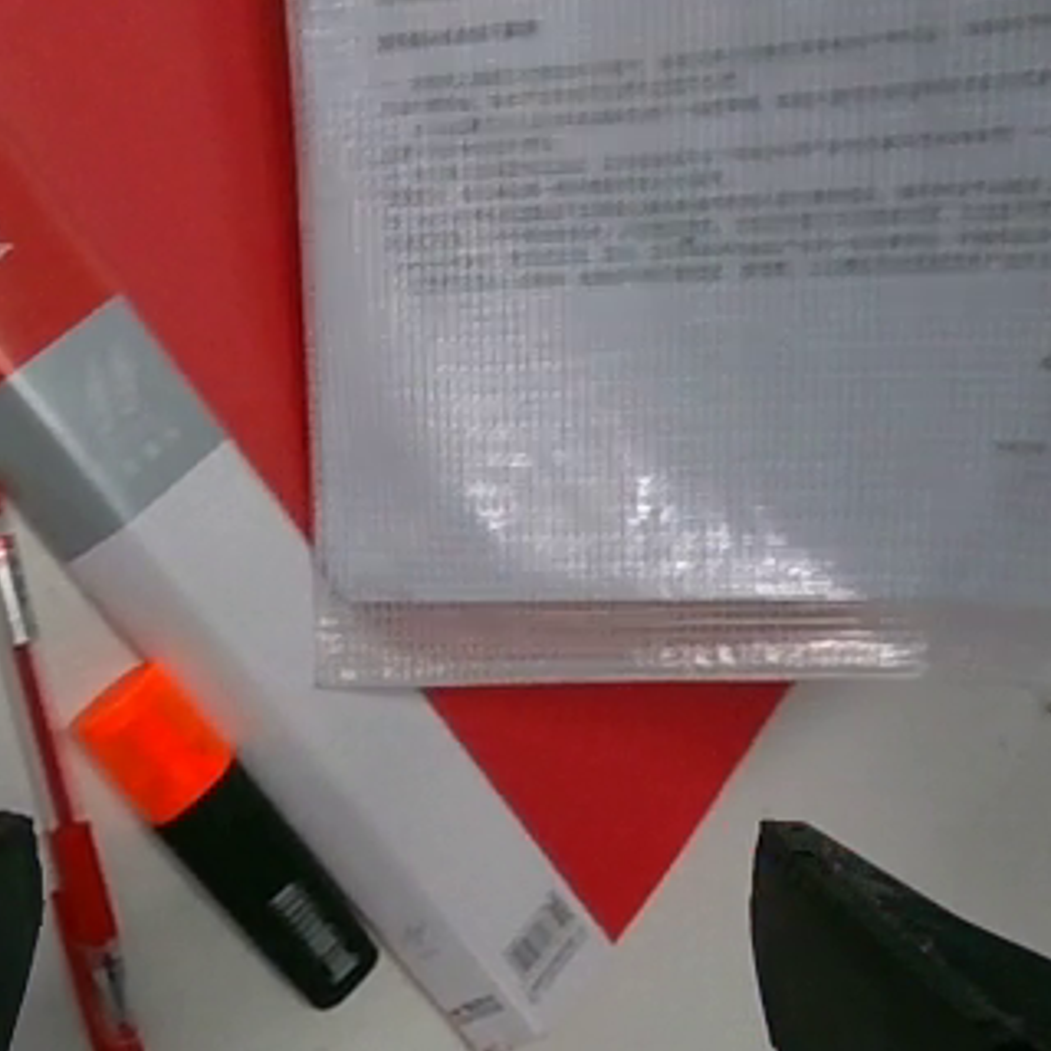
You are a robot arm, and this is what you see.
1. From where this photo was taken, how far away is the red pen? Answer in a sentence.
By my estimate, the red pen is 12.4 in from the camera.
2. Could you estimate how far the orange-capped highlighter is from the camera? Answer in a sentence.
The orange-capped highlighter appears at a camera distance of 12.4 in.
3. What is the true 3D distance from the red pen located at x=83, y=911 to the orange-capped highlighter located at x=156, y=747? Answer in a sentence.
The real-world distance between the red pen located at x=83, y=911 and the orange-capped highlighter located at x=156, y=747 is approximately 1.7 in.
